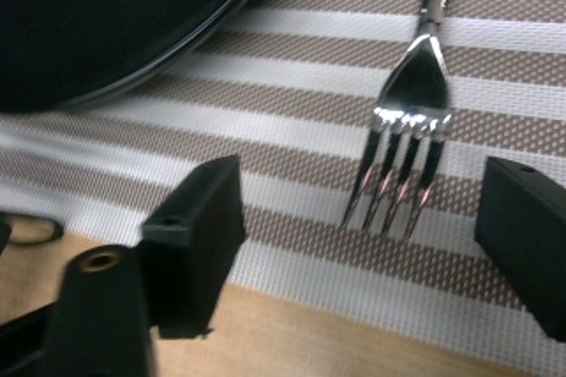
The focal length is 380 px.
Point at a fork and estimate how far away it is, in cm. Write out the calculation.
Location: (411, 111)
Edge pixels: (385, 85), (450, 103)
Size in pixels = √((450 - 385)² + (103 - 85)²) = 67 px
Physical size ≈ 2.1 cm
Depth = focal length × physical size / size in pixels = 380 × 2.1 / 67 = 11.9 cm
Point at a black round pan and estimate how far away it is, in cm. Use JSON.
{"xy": [69, 23], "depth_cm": 17.1}
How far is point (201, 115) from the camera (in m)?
0.15
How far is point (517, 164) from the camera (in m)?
0.09
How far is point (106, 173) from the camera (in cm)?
15.3
